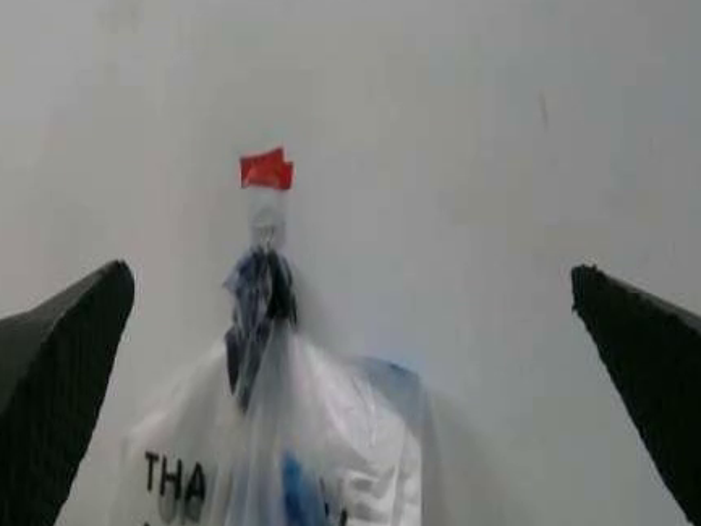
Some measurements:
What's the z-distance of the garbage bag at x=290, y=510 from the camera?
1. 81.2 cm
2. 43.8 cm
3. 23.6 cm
2.
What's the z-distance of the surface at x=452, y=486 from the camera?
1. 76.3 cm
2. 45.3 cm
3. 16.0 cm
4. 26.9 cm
2.
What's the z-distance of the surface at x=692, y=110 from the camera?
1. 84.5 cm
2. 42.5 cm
2.
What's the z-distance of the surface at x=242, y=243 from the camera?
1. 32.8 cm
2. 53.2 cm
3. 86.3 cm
2.
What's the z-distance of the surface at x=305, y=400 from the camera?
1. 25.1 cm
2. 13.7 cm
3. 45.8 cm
3.
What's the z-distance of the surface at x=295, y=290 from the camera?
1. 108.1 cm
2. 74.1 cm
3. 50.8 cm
3.
